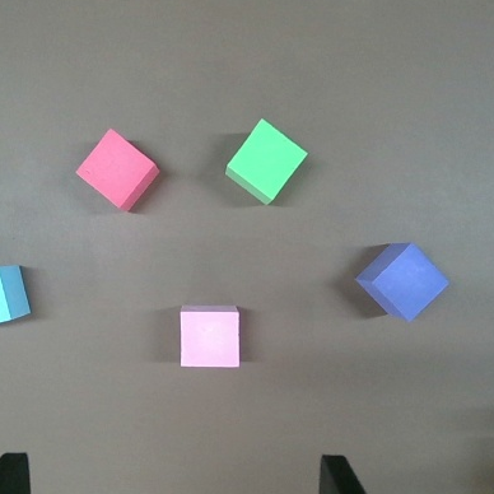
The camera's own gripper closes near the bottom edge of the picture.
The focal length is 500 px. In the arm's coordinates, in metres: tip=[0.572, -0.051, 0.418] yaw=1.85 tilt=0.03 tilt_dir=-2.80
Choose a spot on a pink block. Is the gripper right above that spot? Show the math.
Pink block: at (115, 169)
Going straight down, the gripper lands at: (196, 334)
Gap right in the picture: about -0.082 m
Gap up in the picture: about 0.174 m
Picture right, in the arm's axes = (cos(yaw), sin(yaw)) = (cos(1.85), sin(1.85)) = (-0.276, 0.961)
Picture up, in the arm's axes = (-sin(yaw), cos(yaw)) = (-0.961, -0.276)
Move = gap right * picture right + gap up * picture up = -0.082 * (-0.276, 0.961) + 0.174 * (-0.961, -0.276) = (-0.145, -0.127) m
Target = tip + move = (0.572, -0.051) + (-0.145, -0.127) = (0.427, -0.178) m
Length of the move = sqrt((-0.145)^2 + (-0.127)^2) = 0.193 m
Lined up (within 0.02 m)? 0.193 >= 0.02, so no
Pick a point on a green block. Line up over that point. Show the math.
Green block: at (268, 158)
Going straight down, the gripper lands at: (196, 334)
Gap right in the picture: about 0.076 m
Gap up in the picture: about 0.182 m
Picture right, in the arm's axes = (cos(yaw), sin(yaw)) = (cos(1.85), sin(1.85)) = (-0.276, 0.961)
Picture up, in the arm's axes = (-sin(yaw), cos(yaw)) = (-0.961, -0.276)
Move = gap right * picture right + gap up * picture up = 0.076 * (-0.276, 0.961) + 0.182 * (-0.961, -0.276) = (-0.196, 0.023) m
Target = tip + move = (0.572, -0.051) + (-0.196, 0.023) = (0.376, -0.028) m
Length of the move = sqrt((-0.196)^2 + 0.023^2) = 0.197 m
Lined up before the move (within 0.02 m)? 0.197 >= 0.02, so no
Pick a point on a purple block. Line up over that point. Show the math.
Purple block: at (400, 279)
Going straight down, the gripper lands at: (196, 334)
Gap right in the picture: about 0.217 m
Gap up in the picture: about 0.055 m
Picture right, in the arm's axes = (cos(yaw), sin(yaw)) = (cos(1.85), sin(1.85)) = (-0.276, 0.961)
Picture up, in the arm's axes = (-sin(yaw), cos(yaw)) = (-0.961, -0.276)
Move = gap right * picture right + gap up * picture up = 0.217 * (-0.276, 0.961) + 0.055 * (-0.961, -0.276) = (-0.113, 0.193) m
Target = tip + move = (0.572, -0.051) + (-0.113, 0.193) = (0.459, 0.142) m
Length of the move = sqrt((-0.113)^2 + 0.193^2) = 0.224 m
Lined up before the move (within 0.02 m)? 0.224 >= 0.02, so no
